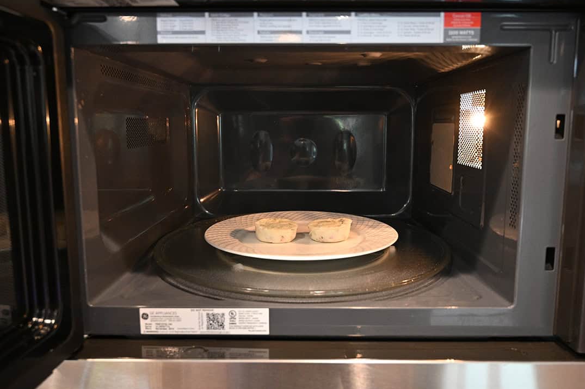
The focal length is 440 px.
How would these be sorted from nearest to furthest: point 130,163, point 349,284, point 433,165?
point 349,284 → point 130,163 → point 433,165

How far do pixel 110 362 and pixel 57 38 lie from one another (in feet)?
1.40

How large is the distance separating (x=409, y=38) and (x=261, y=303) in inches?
16.6

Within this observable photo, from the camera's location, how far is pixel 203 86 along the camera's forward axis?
1.16 meters

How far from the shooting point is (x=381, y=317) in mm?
634

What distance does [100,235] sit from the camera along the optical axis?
27.2 inches

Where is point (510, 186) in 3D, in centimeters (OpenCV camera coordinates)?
(33, -1, 67)

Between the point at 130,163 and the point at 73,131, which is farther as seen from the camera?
the point at 130,163

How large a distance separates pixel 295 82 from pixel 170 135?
1.09 feet

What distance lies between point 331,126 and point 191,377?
0.79 metres

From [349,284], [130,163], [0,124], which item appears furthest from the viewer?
[130,163]

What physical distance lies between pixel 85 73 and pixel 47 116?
0.11 m

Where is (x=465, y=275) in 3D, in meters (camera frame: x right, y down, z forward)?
(0.30, 0.14, 0.77)

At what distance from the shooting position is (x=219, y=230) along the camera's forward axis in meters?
0.92

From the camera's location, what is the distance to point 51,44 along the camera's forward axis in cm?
55

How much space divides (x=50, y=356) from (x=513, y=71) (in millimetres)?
742

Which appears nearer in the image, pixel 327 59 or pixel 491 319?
pixel 491 319

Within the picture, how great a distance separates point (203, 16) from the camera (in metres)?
0.58

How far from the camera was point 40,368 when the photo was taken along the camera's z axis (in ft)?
1.78

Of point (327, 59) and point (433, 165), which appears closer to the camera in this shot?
point (327, 59)

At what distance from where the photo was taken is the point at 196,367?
0.59 metres

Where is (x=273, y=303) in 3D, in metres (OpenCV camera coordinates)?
(-0.03, 0.16, 0.65)

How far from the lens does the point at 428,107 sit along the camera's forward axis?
1074 mm
